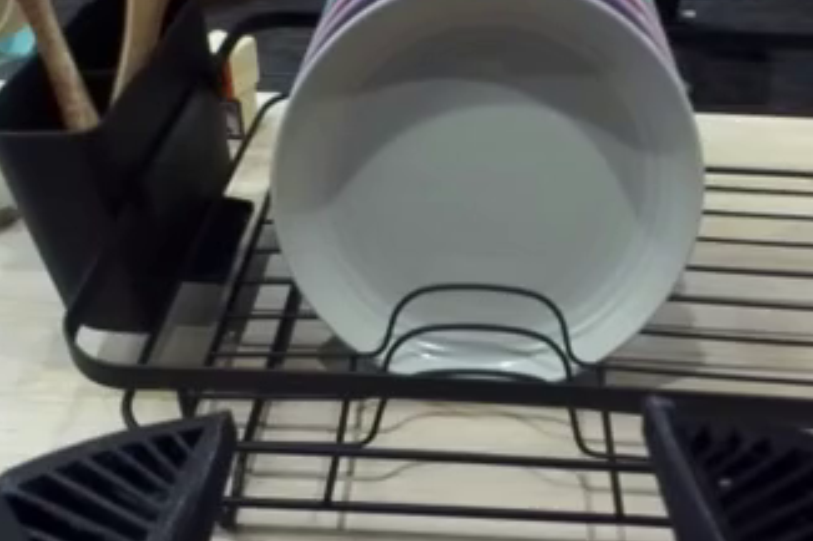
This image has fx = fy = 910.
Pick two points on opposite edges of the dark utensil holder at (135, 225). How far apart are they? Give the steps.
Physical size ≈ 13.0 cm
Edges: (71, 21), (186, 281)
Apparent size = sqrt((186 - 71)^2 + (281 - 21)^2) = 284 px
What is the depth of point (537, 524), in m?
0.36
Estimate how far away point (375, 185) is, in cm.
38.7
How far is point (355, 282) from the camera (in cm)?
40.1
